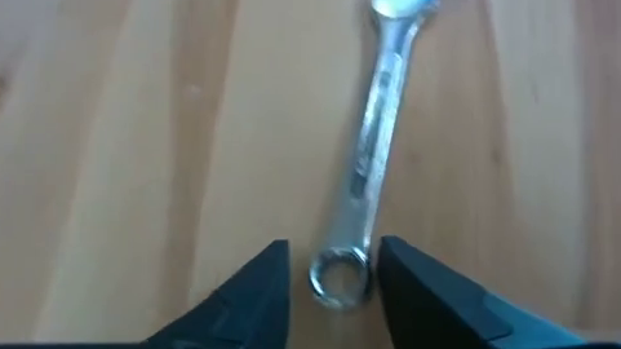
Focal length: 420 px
Figure out whether the spot at pixel [376, 145] or the spot at pixel [78, 39] is nearer the camera.
Answer:
the spot at pixel [376, 145]
Would you say the spot at pixel [456, 157] sits under 6 cm away from the camera? (yes/no)
Answer:
no
Depth to the spot at pixel [362, 4], please. Give it in centimetres.
Answer:
11.8 cm
How much distance separates the camera from the spot at pixel [537, 51] in centimetres?
Answer:
10.4 cm
